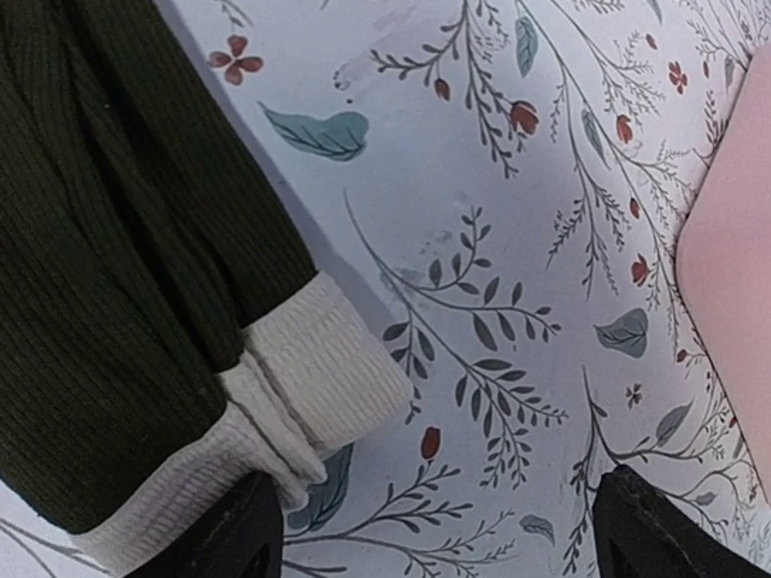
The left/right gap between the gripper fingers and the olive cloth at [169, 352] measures 0.054 metres left.
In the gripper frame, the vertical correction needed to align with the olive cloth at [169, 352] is 0.032 metres up.
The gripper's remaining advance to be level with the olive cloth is 0.007 metres.
